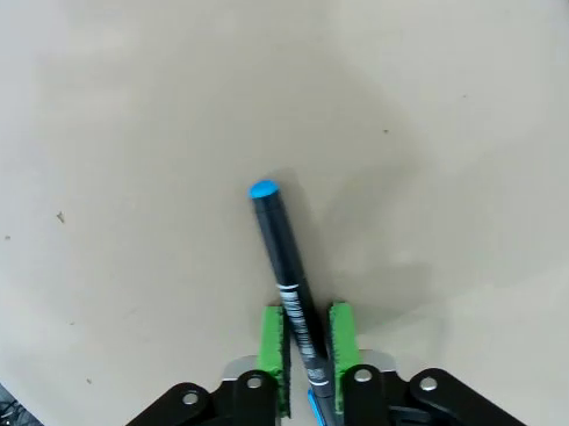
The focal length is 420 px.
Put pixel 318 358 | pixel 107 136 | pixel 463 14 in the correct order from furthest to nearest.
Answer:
pixel 318 358, pixel 107 136, pixel 463 14

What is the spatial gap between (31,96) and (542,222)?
7.36 inches

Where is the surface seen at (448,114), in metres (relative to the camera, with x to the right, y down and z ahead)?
(0.050, -0.030, 0.121)

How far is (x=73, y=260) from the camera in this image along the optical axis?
0.151 metres

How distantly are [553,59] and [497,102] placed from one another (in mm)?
25

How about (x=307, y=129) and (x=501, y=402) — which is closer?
(x=307, y=129)

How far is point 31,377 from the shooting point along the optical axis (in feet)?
0.622

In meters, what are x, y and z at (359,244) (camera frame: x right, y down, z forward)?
(0.026, 0.011, 0.143)

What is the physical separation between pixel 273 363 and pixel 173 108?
3.22 inches

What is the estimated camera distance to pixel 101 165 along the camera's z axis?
5.21 inches

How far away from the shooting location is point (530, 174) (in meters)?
0.128

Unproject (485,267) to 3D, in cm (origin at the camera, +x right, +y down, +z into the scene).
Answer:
(7.6, 2.0, 14.6)

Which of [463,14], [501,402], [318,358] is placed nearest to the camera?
[463,14]

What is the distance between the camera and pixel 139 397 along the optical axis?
0.617 feet

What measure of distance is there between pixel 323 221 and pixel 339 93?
0.140 ft

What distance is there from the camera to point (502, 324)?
0.522ft

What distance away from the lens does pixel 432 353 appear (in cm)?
16.7

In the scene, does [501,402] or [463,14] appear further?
[501,402]

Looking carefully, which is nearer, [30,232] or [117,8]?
[117,8]

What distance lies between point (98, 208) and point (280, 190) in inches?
2.57

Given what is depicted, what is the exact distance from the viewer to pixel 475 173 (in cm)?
12.9

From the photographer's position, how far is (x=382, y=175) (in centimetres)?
13.1

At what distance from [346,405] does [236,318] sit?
0.074m
